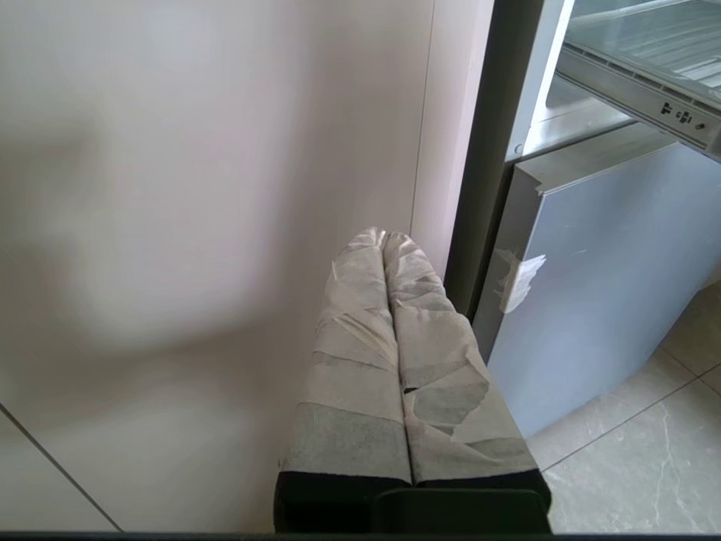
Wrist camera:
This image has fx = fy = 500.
Find the distance between the cabinet panel @ (116, 224) and the camera.
A) 401 mm
B) 124 mm
C) 223 mm
Answer: A
Depth to the surface at (105, 229), please.
A) 119 mm
B) 398 mm
C) 218 mm
Answer: B
I want to know how far the surface at (134, 288) is from the camera.
A) 1019 mm
B) 677 mm
C) 1533 mm
D) 450 mm
Answer: D
Estimate how far from the lens the surface at (672, 284) is.
A) 350 mm
B) 577 mm
C) 1574 mm
D) 953 mm
Answer: D
What's the range from the camera to the surface at (99, 490)?
A) 1317 mm
B) 135 mm
C) 617 mm
D) 289 mm
Answer: C
Need depth of the surface at (478, 184) from the camera.
A) 622 mm
B) 1042 mm
Answer: A
